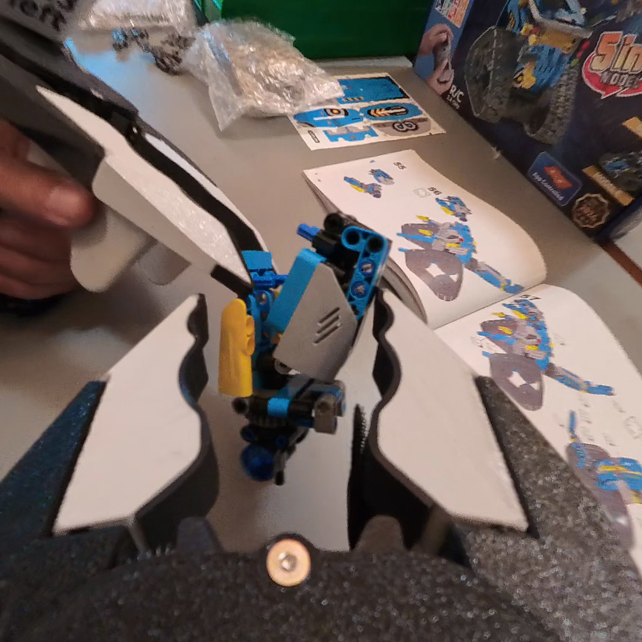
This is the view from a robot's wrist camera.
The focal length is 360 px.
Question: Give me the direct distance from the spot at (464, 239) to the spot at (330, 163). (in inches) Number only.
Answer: 5.7

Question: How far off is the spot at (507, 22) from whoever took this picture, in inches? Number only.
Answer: 14.5

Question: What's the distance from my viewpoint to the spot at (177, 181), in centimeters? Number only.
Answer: 16.6

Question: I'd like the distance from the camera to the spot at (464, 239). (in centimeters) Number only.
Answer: 29.2

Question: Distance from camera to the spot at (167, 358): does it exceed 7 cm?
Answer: yes

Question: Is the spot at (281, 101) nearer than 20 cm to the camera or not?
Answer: no

